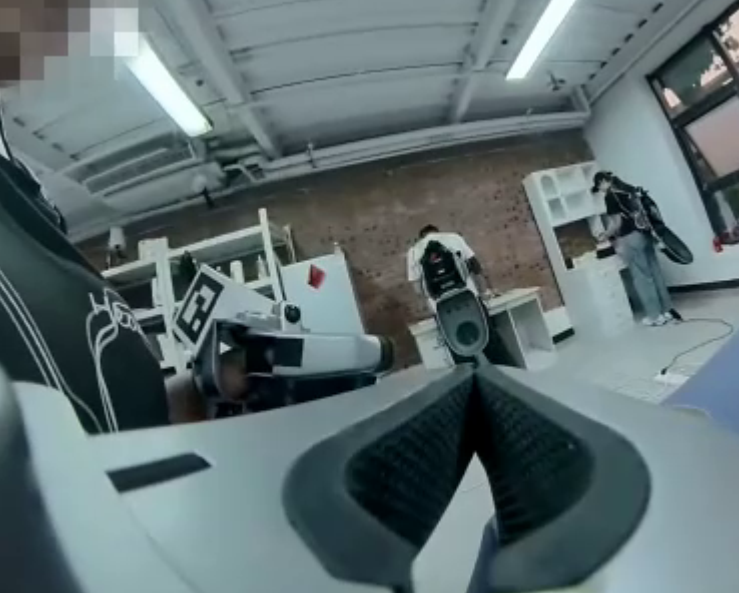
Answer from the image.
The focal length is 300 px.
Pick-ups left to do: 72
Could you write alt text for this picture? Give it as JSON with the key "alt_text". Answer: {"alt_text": "Tilted wide-angle view past a dark two-fingered gripper into a workroom, with people standing at white furniture in the background"}
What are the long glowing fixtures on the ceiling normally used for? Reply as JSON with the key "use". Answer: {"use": "lighting up the room"}
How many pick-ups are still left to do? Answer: 72 pick-ups
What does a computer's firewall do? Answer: Filters network traffic to block unwanted connections
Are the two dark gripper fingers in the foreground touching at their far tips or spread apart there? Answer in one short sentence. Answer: The far tips of the gripper fingers are together.
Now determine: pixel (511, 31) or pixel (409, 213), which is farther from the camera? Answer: pixel (409, 213)
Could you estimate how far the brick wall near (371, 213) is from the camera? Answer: about 3.01 m
